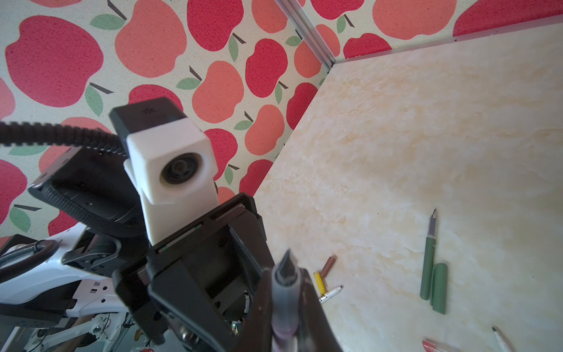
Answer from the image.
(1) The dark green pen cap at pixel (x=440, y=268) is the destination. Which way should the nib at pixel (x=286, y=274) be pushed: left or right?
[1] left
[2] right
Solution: 2
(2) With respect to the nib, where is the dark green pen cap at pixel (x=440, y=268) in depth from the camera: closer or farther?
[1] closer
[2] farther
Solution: 2
